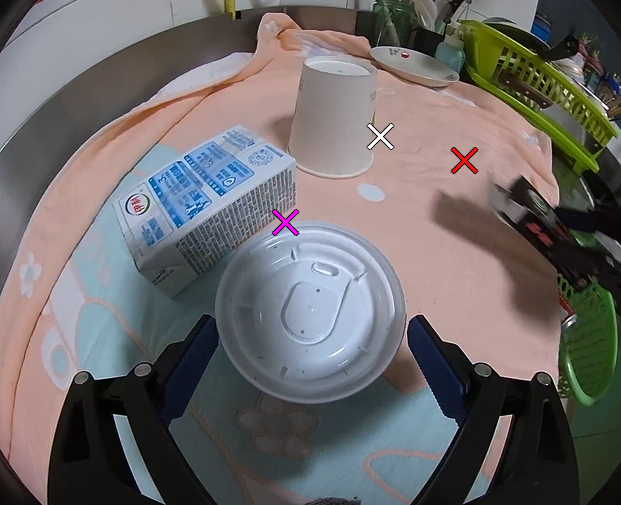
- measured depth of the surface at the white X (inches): 9
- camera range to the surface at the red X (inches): 9
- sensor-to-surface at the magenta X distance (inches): 7
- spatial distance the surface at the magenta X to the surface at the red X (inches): 8
